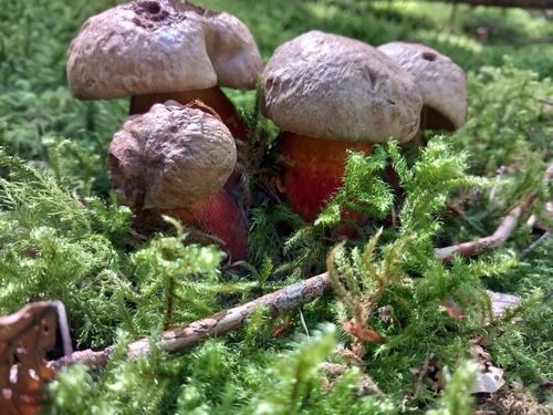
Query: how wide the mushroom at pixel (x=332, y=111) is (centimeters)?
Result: 7.2 centimeters
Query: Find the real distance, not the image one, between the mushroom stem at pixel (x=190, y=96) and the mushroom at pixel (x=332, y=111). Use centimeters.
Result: 8.8 centimeters
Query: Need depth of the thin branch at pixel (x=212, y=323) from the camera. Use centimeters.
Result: 29.9 centimeters
